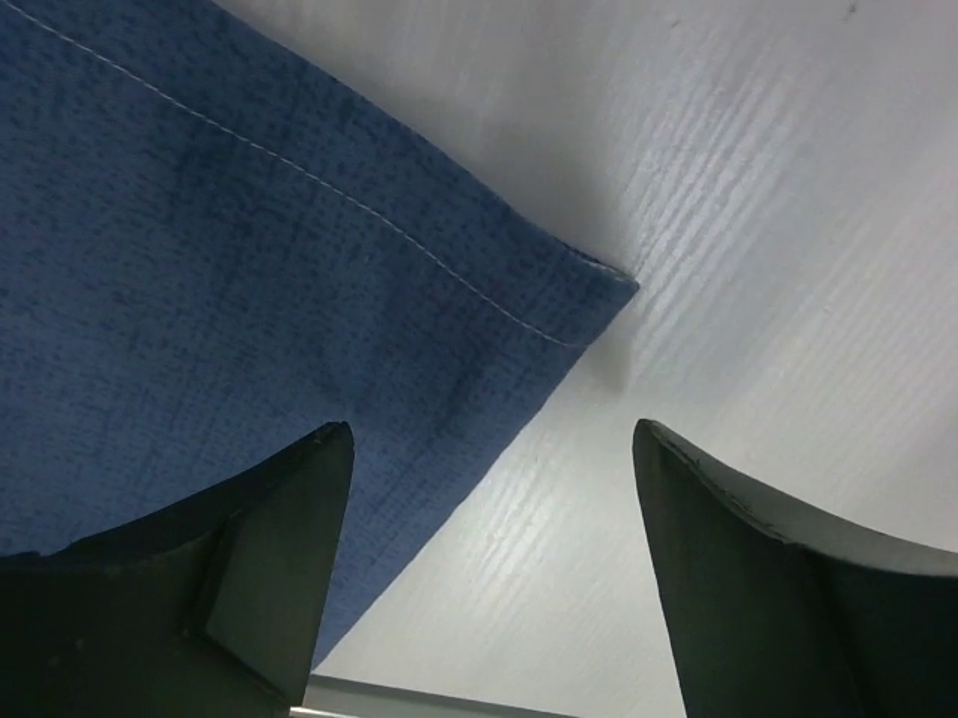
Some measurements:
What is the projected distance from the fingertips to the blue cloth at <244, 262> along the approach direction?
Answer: The blue cloth at <244, 262> is 2.0 cm ahead.
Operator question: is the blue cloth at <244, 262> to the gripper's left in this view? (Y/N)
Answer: Y.
